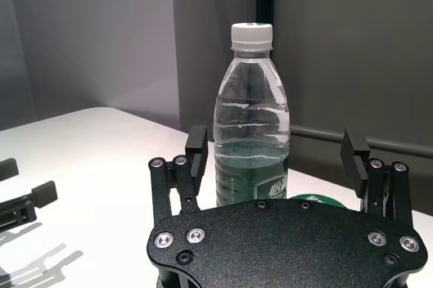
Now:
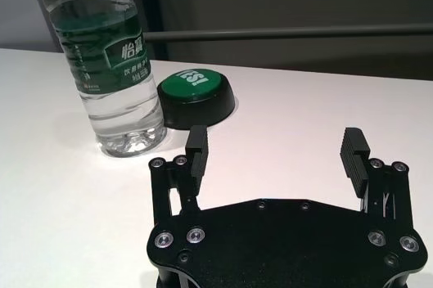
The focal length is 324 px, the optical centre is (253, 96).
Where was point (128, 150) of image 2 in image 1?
hidden
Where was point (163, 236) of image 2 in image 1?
on the gripper
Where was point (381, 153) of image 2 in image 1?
out of view
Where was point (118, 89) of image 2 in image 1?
hidden
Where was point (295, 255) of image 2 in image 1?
on the gripper
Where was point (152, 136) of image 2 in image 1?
hidden
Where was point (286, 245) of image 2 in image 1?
on the gripper
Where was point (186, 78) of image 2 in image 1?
hidden
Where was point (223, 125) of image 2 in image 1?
hidden
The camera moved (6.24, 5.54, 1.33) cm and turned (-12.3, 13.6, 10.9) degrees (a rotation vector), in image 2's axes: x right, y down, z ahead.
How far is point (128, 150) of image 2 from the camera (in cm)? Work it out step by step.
Match in image 1: hidden, so can't triangulate
Depth by eye ~ 29.2 cm
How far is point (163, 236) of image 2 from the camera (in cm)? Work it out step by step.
Match in image 1: it moves with the camera, so can't triangulate
Depth by eye ~ 10.3 cm
